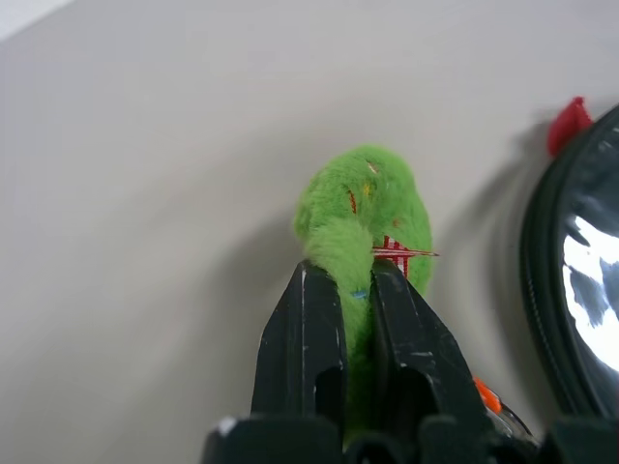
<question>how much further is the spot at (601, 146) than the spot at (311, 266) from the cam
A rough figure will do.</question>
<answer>by 2 inches</answer>
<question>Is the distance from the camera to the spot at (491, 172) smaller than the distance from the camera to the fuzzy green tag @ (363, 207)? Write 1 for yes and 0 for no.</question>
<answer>0</answer>
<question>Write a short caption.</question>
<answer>A gripper pinches a fuzzy green item above a pale surface.</answer>
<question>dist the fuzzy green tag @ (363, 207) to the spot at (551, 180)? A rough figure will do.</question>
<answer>About 3 inches apart.</answer>
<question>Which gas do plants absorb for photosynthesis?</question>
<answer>Carbon dioxide</answer>
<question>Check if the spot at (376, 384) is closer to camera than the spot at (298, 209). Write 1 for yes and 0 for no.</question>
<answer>1</answer>
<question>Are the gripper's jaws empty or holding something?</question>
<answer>Holding something</answer>
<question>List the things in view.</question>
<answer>Fuzzy green item, dark gripper, shiny black round-edged case, small red object, orange object, pale surface</answer>
